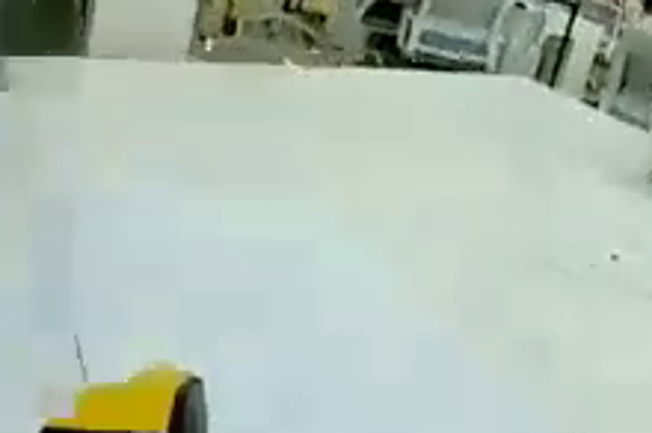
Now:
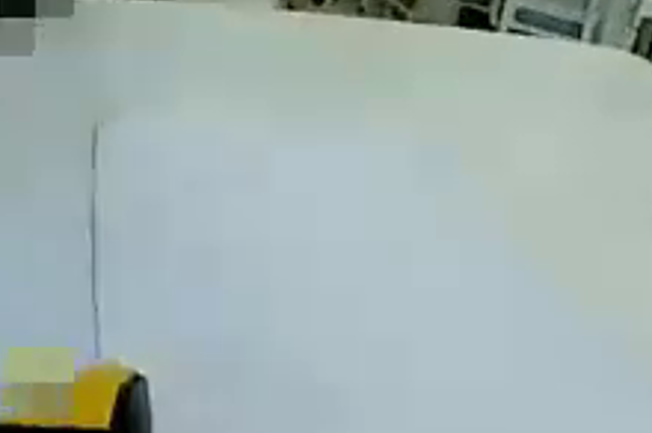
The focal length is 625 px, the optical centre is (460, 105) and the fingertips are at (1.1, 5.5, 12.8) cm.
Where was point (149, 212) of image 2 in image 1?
[120, 264]
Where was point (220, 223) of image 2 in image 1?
[178, 271]
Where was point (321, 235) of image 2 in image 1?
[261, 277]
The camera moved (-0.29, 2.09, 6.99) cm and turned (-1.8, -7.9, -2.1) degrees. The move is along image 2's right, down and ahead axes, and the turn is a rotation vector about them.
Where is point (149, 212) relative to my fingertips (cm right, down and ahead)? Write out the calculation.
Match in image 1: (120, 264)
Lens distortion: too large to triangulate
Depth by eye ≈ 25.6 cm
Right of the camera ≈ -14.1 cm
Down from the camera ≈ 4.9 cm
Offset = (right, down, depth) − fingertips = (-14.1, 4.9, 25.6) − (1.1, 5.5, 12.8) = (-15.2, -0.6, 12.8) cm
Between the fingers? no
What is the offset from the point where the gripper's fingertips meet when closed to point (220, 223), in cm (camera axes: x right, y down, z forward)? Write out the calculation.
Match in image 1: (178, 271)
Lens distortion: too large to triangulate
Depth by eye ≈ 26.8 cm
Right of the camera ≈ -11.0 cm
Down from the camera ≈ 5.4 cm
Offset = (right, down, depth) − fingertips = (-11.0, 5.4, 26.8) − (1.1, 5.5, 12.8) = (-12.1, -0.1, 14.0) cm
Between the fingers? no
